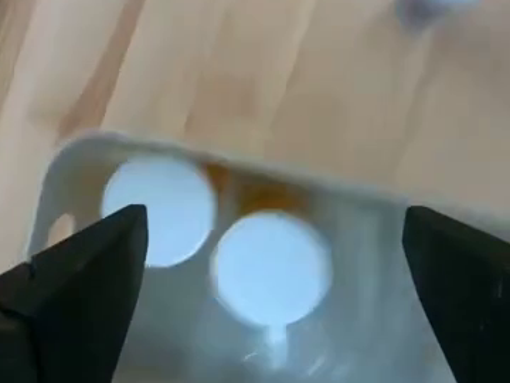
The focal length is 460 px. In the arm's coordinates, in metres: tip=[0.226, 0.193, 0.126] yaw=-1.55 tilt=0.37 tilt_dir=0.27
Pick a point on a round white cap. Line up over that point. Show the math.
Round white cap: at (271, 265)
Where the gripper would land: (288, 186)
Error right in the picture: about -0.007 m
Error up in the picture: about -0.028 m
Picture right, in the arm's axes = (cos(yaw), sin(yaw)) = (cos(-1.55), sin(-1.55)) = (0.021, -1.000)
Picture up, in the arm's axes = (-sin(yaw), cos(yaw)) = (1.000, 0.021)
Move = error right * picture right + error up * picture up = -0.007 * (0.021, -1.000) + (-0.028) * (1.000, 0.021) = (-0.028, 0.006) m
Goal = tip + move = (0.226, 0.193) + (-0.028, 0.006) = (0.198, 0.199) m
Length of the move = sqrt((-0.028)^2 + 0.006^2) = 0.029 m
Lined up to begin with (within 0.02 m)? 0.029 >= 0.02, so no
